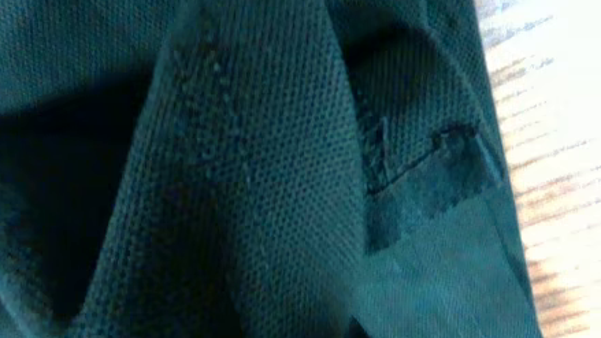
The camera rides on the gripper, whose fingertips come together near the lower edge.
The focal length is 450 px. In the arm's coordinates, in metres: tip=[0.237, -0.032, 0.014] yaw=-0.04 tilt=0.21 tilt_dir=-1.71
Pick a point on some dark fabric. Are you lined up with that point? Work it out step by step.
Dark fabric: at (182, 119)
Spot straight below the gripper: (303, 240)
Error right in the picture ≈ -0.018 m
Error up in the picture ≈ 0.049 m
Picture right, in the arm's axes = (cos(yaw), sin(yaw)) = (cos(-0.04), sin(-0.04)) = (0.999, -0.040)
Picture up, in the arm's axes = (-sin(yaw), cos(yaw)) = (0.040, 0.999)
Move = error right · picture right + error up · picture up = -0.018 · (0.999, -0.040) + 0.049 · (0.040, 0.999) = (-0.016, 0.050) m
New position = tip + move = (0.237, -0.032) + (-0.016, 0.050) = (0.221, 0.018) m
Distance to move = √((-0.016)² + 0.050²) = 0.052 m
Lined up (within 0.02 m)? 0.052 ≥ 0.02, so no
